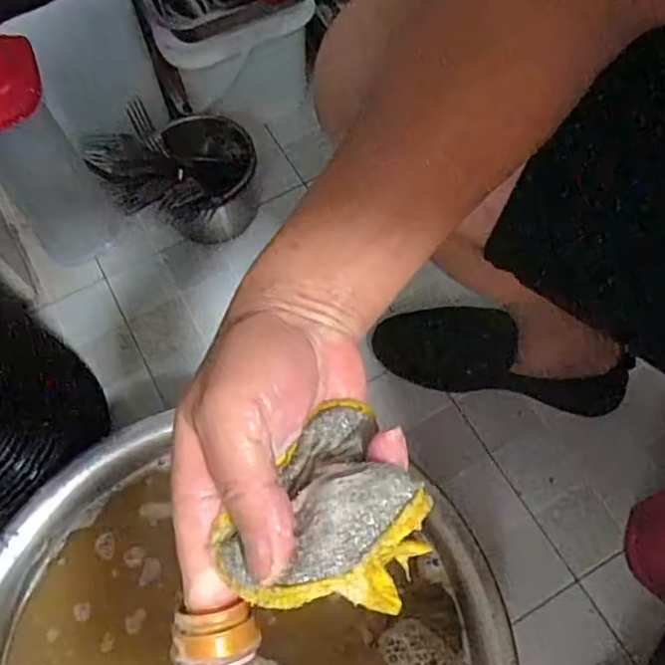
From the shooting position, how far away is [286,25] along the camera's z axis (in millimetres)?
762

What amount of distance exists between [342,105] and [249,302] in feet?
2.38

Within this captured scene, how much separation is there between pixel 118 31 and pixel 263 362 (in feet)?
2.01

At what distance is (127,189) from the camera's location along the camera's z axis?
2.345 ft

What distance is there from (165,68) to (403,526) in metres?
0.72

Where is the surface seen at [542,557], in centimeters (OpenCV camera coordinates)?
(22.6, 24.3, 67.2)

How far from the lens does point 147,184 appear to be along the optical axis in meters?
0.72

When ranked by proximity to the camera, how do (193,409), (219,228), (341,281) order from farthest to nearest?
(219,228)
(341,281)
(193,409)

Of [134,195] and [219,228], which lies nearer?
[134,195]

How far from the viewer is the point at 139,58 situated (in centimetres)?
75.3

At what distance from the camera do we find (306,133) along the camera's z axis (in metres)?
0.94

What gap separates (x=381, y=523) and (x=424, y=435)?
51.0 cm

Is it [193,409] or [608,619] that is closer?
[193,409]

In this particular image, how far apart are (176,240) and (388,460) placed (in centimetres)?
64.9

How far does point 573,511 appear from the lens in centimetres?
68.5

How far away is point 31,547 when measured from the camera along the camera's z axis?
0.56 meters

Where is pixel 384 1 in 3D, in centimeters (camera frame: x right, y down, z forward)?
(6.9, -43.5, 82.0)

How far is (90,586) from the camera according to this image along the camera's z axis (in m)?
0.57

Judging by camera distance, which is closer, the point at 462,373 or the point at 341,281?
the point at 341,281

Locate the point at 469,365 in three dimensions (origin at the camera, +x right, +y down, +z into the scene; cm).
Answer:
(16.1, 3.9, 73.4)

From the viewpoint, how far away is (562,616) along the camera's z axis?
0.64 m

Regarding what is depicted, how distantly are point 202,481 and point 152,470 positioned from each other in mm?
384

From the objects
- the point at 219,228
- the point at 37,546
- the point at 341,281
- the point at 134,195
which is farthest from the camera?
the point at 219,228
